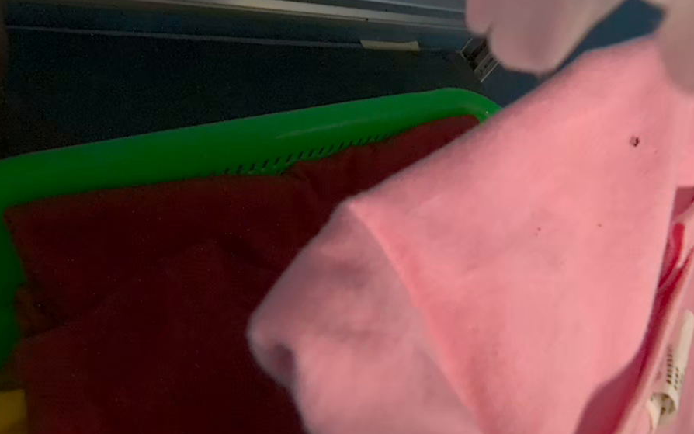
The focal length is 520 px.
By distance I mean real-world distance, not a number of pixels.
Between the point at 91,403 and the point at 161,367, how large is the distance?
0.026 meters

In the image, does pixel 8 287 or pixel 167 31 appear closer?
pixel 8 287

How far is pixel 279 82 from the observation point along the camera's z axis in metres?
0.411

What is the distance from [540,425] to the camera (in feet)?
0.341

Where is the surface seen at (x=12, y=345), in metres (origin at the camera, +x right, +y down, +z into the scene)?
(-0.130, 0.047, 0.257)

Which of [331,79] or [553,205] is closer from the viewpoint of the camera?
[553,205]

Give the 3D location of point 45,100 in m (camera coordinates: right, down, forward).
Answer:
(-0.161, -0.063, 0.336)

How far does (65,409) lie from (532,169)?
211 mm

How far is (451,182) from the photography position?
0.098m

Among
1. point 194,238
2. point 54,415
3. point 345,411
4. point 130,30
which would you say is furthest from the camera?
point 130,30

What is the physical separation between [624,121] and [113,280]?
227mm

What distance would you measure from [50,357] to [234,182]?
0.106 metres

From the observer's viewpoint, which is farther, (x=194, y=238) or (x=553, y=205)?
(x=194, y=238)

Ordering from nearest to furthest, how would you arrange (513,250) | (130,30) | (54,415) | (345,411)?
(345,411)
(513,250)
(54,415)
(130,30)

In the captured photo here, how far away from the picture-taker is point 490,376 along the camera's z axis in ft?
0.324

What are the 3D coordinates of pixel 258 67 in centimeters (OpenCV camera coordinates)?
(-6.1, -10.5, 40.8)

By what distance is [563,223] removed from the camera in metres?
0.108

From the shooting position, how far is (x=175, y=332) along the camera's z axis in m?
0.265

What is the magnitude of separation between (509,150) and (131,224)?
8.33 inches

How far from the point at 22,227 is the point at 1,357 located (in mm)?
52

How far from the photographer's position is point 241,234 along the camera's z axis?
30.1 cm

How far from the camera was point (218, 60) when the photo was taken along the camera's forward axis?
396 mm

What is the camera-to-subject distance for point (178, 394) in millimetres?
258
